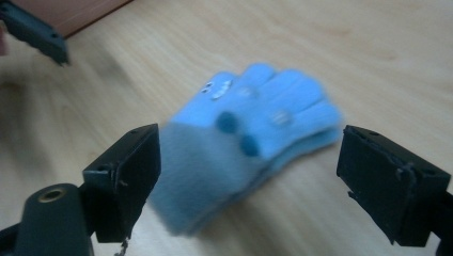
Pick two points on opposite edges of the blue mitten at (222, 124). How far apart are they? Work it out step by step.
Actual size ≈ 7.5 cm
Edges: (201, 91), (261, 183)
Size in the image = √((261 − 201)² + (183 − 91)²) = 110 px
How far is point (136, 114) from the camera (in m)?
0.183
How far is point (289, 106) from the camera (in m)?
0.146
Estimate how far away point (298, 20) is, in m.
0.214
